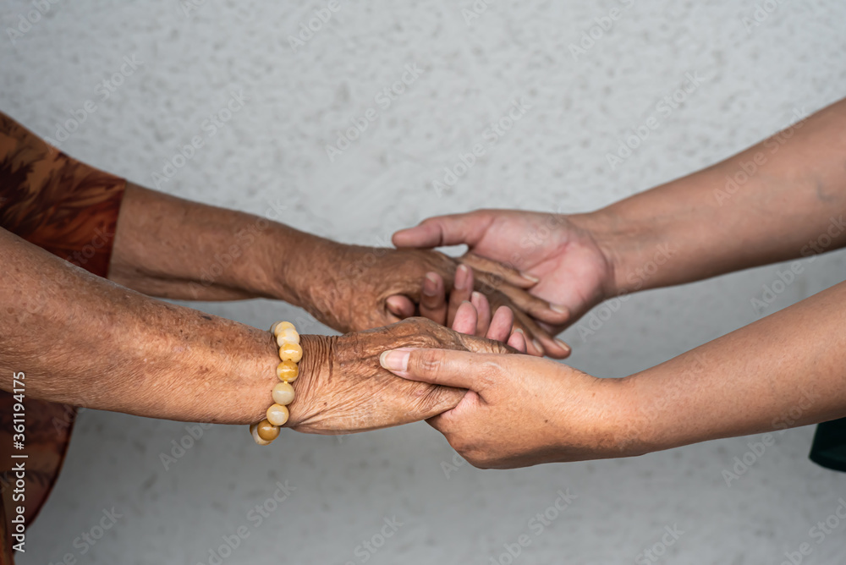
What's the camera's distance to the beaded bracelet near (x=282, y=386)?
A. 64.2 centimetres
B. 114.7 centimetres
A
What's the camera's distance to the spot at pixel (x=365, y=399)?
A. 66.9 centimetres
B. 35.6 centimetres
A
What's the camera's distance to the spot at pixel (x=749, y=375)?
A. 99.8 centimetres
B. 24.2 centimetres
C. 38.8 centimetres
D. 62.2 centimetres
D
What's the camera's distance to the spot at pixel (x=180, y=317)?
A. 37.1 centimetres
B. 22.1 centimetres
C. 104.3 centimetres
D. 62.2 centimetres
D
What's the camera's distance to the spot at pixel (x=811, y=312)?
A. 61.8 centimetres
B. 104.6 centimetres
A
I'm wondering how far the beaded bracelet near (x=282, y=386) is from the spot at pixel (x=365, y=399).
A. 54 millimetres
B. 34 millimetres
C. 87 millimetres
A
